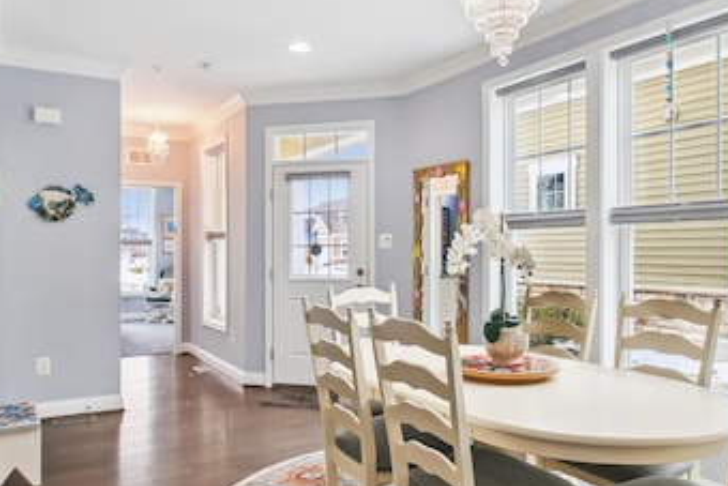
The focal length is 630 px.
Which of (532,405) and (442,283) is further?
(442,283)

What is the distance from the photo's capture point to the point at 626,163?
3.60 meters

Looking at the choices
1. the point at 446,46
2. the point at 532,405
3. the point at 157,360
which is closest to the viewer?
the point at 532,405

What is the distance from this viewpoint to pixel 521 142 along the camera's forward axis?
436cm

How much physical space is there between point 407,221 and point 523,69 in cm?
158

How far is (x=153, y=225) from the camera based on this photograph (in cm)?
1208

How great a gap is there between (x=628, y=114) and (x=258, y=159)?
10.9 feet

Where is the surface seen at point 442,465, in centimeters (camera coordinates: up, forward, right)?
(-65, 177, 23)

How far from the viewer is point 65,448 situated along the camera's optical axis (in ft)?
12.7

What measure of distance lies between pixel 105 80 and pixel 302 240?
2.04m

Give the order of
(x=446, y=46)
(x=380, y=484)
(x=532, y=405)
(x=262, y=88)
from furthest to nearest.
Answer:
(x=262, y=88)
(x=446, y=46)
(x=380, y=484)
(x=532, y=405)

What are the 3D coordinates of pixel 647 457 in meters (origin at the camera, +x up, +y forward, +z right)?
(-0.56, 1.57, 0.73)

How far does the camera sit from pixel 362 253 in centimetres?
553

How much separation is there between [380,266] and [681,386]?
3.43 metres

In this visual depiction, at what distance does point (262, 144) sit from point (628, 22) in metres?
3.33

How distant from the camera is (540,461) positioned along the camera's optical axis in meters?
2.59

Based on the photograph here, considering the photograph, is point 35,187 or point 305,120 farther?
point 305,120

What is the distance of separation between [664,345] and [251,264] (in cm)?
405

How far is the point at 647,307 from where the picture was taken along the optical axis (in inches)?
99.5

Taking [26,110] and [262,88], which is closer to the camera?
[26,110]

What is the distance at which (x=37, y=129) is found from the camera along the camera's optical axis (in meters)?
4.67

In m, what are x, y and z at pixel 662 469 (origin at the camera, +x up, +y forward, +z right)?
(-0.79, 2.09, 1.03)

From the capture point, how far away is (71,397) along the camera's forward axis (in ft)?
15.4
